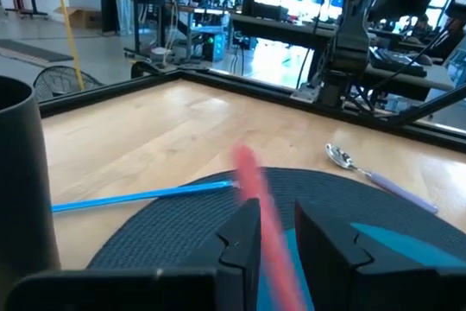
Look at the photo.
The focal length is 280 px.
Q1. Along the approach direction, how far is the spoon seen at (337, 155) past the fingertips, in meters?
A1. 0.296 meters

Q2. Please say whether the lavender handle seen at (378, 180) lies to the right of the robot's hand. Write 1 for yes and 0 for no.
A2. 1

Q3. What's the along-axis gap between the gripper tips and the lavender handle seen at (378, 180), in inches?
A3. 9.6 inches

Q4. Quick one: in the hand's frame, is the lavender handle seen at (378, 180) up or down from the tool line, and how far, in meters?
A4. 0.099 meters down

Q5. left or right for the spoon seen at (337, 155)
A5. Right

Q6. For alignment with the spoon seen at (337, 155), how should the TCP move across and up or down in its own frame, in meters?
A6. 0.120 meters right, then 0.081 meters down

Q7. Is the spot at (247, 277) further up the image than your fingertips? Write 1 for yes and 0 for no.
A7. 0

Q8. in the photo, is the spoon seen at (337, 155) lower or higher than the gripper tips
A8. Higher

